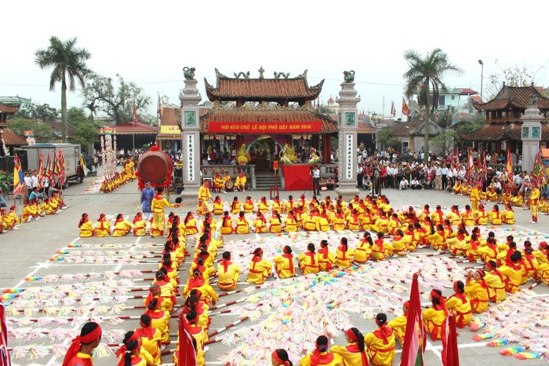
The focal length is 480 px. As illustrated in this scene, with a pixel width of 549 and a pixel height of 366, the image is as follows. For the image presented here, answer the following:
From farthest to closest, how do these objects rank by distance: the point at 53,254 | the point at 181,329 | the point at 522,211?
the point at 522,211, the point at 53,254, the point at 181,329

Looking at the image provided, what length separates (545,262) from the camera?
34.4ft

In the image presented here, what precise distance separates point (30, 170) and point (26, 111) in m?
38.8

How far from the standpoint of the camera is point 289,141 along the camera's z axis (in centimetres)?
2911

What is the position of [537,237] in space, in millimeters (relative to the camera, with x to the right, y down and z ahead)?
(7775, 1622, 14242)

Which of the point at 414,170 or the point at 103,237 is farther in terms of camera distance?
the point at 414,170

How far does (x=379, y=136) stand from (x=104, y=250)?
41568 millimetres

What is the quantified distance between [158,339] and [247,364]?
134cm

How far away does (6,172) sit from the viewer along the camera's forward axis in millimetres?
25094

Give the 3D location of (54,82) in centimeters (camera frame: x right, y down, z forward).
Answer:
(-1630, -744, 3572)

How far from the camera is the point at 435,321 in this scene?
7.60 meters

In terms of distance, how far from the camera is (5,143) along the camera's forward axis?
30.9 metres

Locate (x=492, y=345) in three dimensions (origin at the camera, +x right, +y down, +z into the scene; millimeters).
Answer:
(3372, 2516, 7469)

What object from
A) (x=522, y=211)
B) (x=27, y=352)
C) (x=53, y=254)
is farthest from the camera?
(x=522, y=211)

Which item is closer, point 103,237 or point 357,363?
point 357,363

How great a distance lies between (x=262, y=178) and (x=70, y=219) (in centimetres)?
1181

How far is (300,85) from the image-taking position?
102 feet

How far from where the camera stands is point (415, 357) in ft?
16.3

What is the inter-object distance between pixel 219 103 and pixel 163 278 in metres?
21.9

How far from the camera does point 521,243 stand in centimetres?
1370

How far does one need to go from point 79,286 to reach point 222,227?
593cm

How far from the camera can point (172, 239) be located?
37.1 feet

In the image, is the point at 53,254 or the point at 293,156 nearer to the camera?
the point at 53,254
